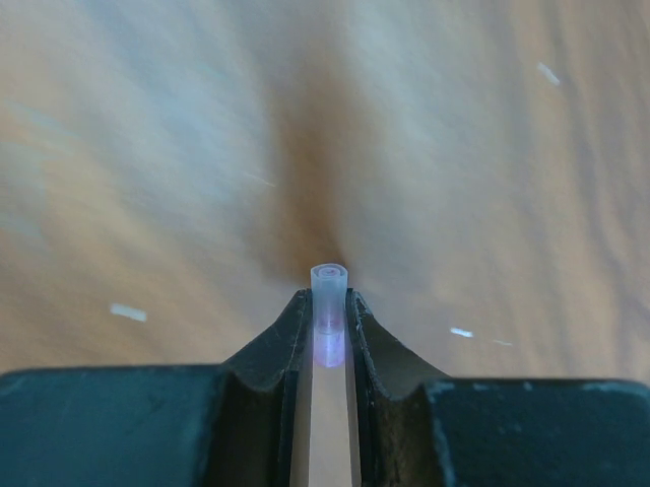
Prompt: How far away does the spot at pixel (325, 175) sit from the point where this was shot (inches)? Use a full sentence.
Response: Seen from the camera, the spot at pixel (325, 175) lies at a depth of 5.4 inches.

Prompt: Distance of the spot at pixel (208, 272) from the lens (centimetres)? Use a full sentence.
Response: From the viewpoint of this photo, the spot at pixel (208, 272) is 15.1 centimetres away.

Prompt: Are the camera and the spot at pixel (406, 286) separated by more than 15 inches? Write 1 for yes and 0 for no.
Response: 0

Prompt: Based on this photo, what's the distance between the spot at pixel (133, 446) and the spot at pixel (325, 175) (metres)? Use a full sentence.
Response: The distance separating the spot at pixel (133, 446) and the spot at pixel (325, 175) is roughly 0.115 metres.

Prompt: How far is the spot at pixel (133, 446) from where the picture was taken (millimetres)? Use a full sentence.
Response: The range from the camera to the spot at pixel (133, 446) is 30 millimetres.

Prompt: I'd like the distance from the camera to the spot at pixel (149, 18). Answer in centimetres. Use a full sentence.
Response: In this image, the depth of the spot at pixel (149, 18) is roughly 11.2 centimetres.

